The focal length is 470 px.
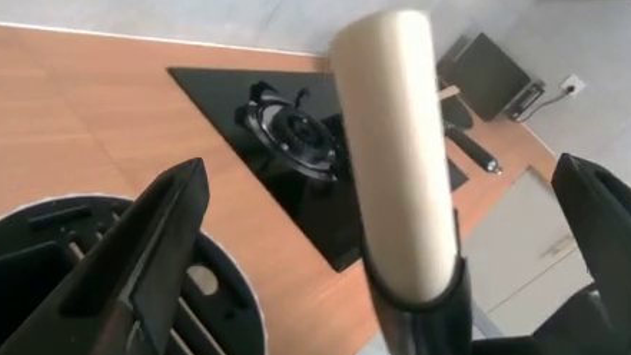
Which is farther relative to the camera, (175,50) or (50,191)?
(175,50)

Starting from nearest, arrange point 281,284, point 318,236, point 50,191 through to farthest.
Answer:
point 50,191 → point 281,284 → point 318,236

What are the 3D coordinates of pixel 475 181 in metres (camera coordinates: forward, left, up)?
(1.191, -0.421, -0.009)

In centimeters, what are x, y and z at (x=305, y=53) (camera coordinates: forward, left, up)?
(114.2, 2.2, 30.1)

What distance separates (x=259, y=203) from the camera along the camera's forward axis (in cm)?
66.7

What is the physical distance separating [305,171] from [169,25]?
337mm

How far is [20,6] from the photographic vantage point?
62.9cm

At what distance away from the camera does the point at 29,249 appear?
0.660 ft

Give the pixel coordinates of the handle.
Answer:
(388, 145)

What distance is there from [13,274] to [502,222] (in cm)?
173.6

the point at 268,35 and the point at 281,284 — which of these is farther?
the point at 268,35

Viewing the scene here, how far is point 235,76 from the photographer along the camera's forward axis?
2.889 ft

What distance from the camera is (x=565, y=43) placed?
1.777 meters

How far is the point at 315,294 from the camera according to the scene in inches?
23.65

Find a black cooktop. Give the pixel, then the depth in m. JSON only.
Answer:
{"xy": [294, 145], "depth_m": 0.792}

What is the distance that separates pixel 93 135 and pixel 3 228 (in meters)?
0.398

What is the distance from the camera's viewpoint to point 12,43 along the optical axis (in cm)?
59.2

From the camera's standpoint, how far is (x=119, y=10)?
73.5 centimetres

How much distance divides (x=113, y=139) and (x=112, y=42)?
22.1cm
